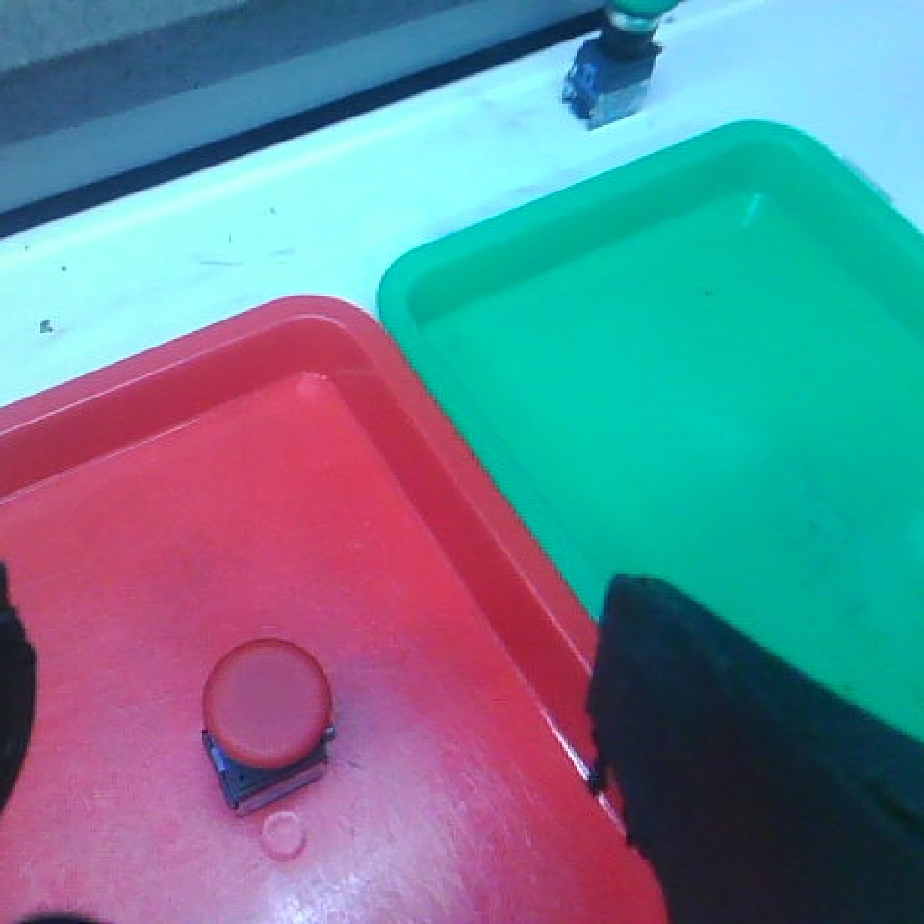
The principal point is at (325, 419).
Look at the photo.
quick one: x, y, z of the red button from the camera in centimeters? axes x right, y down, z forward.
[-1.7, 8.0, 27.8]
